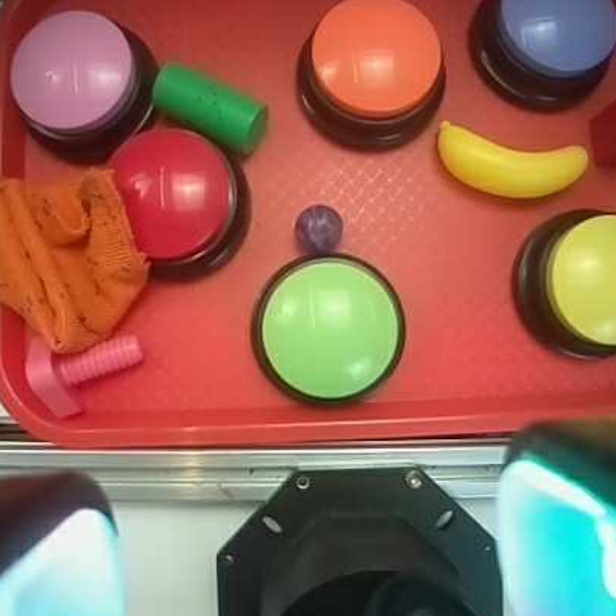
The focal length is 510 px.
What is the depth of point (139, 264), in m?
0.267
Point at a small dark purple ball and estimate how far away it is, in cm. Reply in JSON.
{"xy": [320, 228], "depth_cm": 27.5}
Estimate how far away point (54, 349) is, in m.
0.258
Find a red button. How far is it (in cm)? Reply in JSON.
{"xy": [174, 195], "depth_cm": 26.4}
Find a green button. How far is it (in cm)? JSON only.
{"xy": [327, 327], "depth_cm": 26.6}
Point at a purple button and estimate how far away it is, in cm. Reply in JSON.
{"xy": [555, 20], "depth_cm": 27.4}
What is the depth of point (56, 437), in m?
0.284
